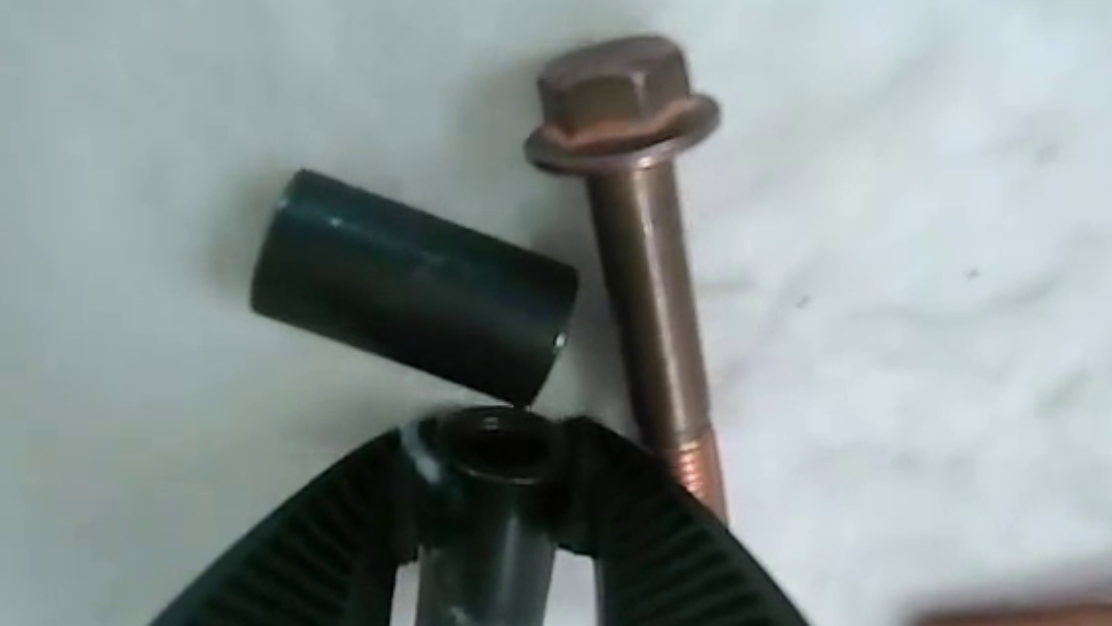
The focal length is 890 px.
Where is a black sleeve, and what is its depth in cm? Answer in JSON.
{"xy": [483, 585], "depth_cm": 11.9}
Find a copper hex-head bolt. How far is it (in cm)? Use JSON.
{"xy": [646, 268], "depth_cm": 10.8}
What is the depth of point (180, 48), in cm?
10.4
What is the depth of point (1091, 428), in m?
0.12
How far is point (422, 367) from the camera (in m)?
0.12
